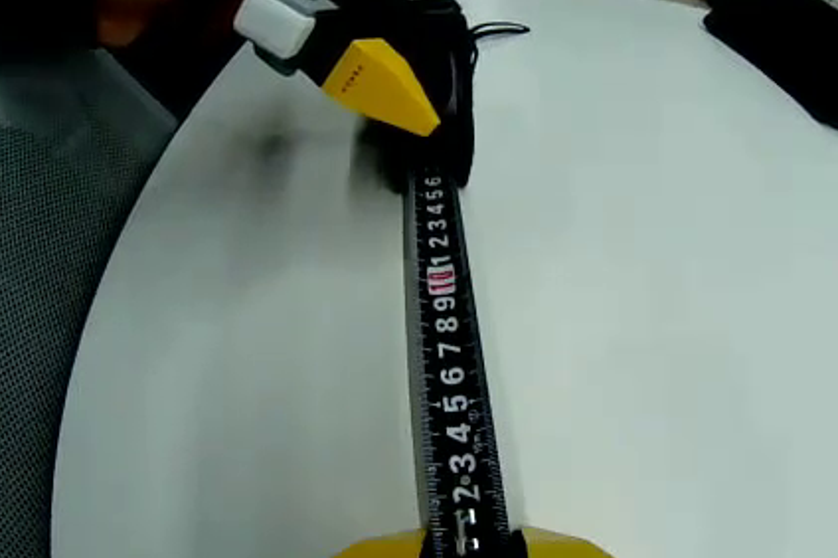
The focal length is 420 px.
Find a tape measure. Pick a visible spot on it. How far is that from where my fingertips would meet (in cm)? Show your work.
Where the fingertips would meet: pixel (472, 525), depth ≈ 12.5 cm
Tape measure: pixel (459, 469), depth ≈ 12.3 cm
Forward = object depth - fingertip depth = 12.3 - 12.5 = -0.2 cm
Right of the fingertips ≈ -0.4 cm
Down from the fingertips ≈ -2.1 cm
Straight-line distance = sqrt(forward^2 + right^2 + down^2) = sqrt((-0.2)^2 + (-0.4)^2 + (-2.1)^2) = 2.1 cm
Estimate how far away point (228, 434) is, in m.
0.143
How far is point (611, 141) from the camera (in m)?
0.221
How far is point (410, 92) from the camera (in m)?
0.143
